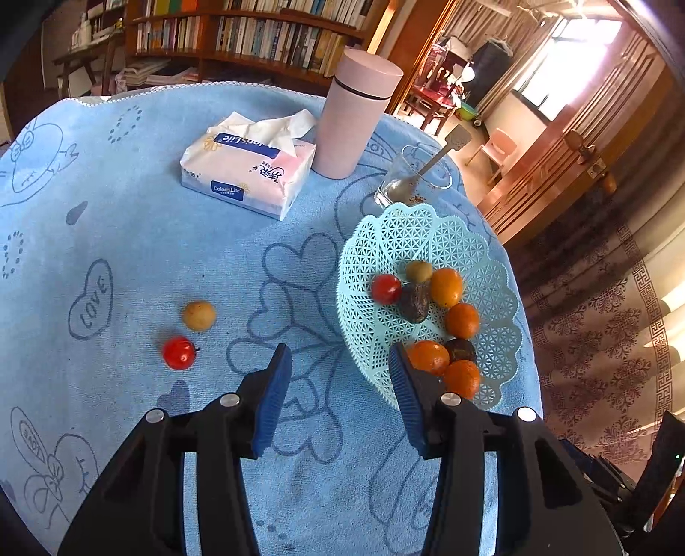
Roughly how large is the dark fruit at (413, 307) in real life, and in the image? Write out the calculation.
Physical span ≈ 3.7 cm
Endpoints: (413, 283), (413, 323)
Span in pixels = 323 − 283 = 40 px
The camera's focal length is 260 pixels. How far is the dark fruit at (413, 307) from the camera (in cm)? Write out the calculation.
Distance from the camera = focal length × physical span / span in pixels = 260 × 3.7 / 40 = 24.1 cm
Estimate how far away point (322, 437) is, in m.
0.189
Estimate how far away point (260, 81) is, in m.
1.002
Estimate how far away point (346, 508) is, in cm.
16.3
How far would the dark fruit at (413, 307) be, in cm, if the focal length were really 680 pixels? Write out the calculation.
Distance from the camera = focal length × physical span / span in pixels = 680 × 3.7 / 40 = 62.9 cm
